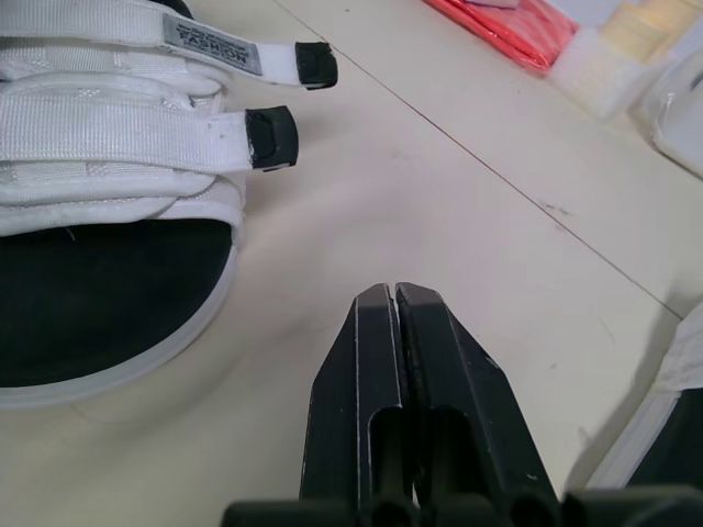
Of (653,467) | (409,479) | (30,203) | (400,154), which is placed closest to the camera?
(409,479)

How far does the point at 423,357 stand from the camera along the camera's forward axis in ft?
0.221

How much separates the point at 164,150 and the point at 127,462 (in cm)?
9.5

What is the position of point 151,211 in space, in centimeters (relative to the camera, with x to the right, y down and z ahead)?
(-6.3, -1.7, 13.3)

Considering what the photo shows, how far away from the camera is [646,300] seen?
281mm

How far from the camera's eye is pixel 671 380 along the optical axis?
0.657ft

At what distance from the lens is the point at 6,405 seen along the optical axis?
0.414ft

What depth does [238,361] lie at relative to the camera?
159mm

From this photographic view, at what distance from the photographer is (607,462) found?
0.181 m

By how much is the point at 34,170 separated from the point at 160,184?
32 millimetres

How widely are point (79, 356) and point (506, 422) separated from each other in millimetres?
120

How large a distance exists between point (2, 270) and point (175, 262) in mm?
47

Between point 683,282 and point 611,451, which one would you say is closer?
point 611,451

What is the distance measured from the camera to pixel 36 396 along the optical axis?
127 millimetres

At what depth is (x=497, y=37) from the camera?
1.453ft

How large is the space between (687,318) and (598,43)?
333mm

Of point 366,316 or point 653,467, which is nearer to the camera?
point 366,316

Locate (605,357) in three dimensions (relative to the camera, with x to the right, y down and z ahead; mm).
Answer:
(137, 50, 234)

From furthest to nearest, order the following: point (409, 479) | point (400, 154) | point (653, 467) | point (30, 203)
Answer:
point (400, 154), point (653, 467), point (30, 203), point (409, 479)

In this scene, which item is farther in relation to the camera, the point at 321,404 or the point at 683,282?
the point at 683,282

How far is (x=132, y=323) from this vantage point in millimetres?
134

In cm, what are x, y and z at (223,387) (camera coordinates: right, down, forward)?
(-4.6, 4.3, 15.1)

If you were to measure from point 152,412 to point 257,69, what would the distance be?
13.5cm
